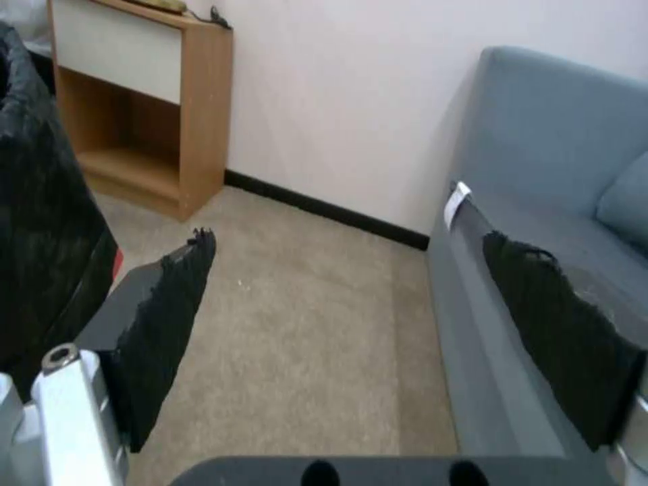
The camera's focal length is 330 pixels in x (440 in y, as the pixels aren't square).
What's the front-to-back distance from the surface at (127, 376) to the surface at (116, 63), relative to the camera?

84.3 cm

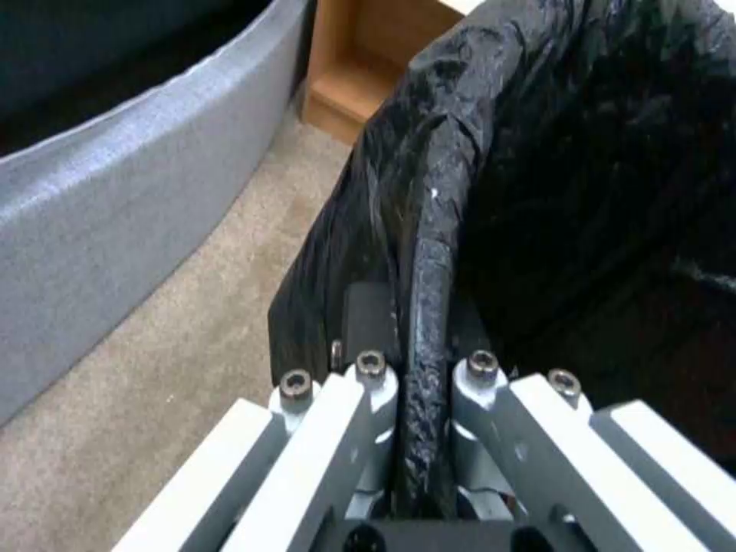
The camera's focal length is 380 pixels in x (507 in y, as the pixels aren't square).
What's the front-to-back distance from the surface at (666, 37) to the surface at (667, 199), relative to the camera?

3.0 cm

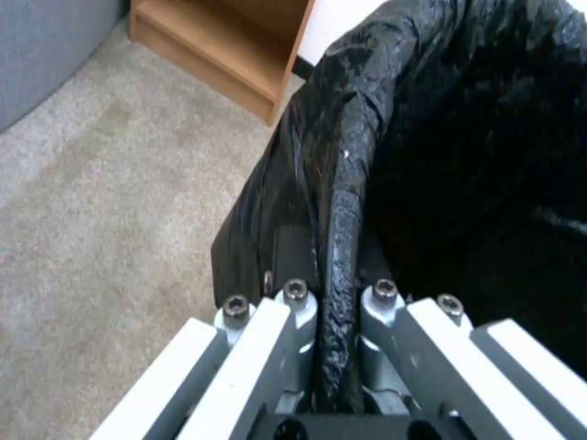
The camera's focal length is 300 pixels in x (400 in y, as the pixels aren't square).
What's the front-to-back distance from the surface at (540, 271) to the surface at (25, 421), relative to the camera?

11.0 cm

